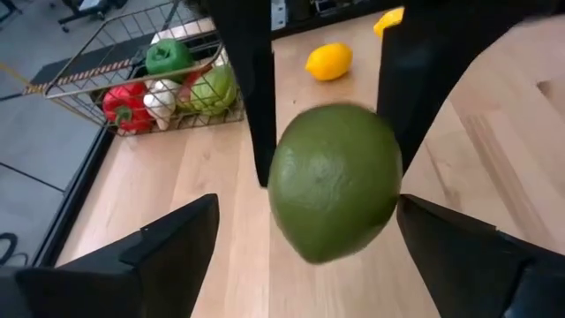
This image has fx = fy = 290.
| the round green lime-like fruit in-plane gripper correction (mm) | 5 to the right; 25 up |
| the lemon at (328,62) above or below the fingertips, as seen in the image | above |
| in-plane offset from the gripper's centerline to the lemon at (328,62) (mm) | 53 to the right; 50 up |
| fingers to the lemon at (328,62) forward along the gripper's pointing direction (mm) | 347 |
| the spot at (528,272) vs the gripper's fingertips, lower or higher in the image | lower |
